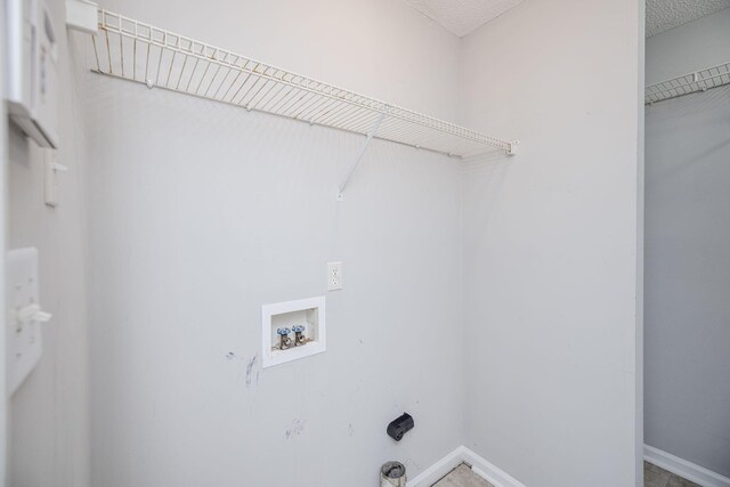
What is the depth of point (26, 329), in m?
0.34
